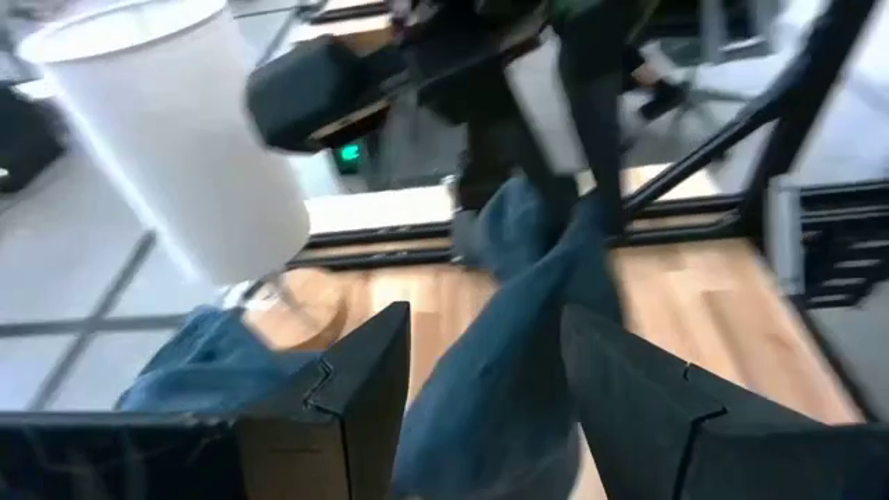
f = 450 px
How far ahead, along the approach direction, is the hat at (521, 306) from the gripper fingers? I need it in cm. Digits only.
3.0
Side offset from my fingertips to the hat at (521, 306)? I need it in cm. Digits only. Use signs: + is right.
+1.3
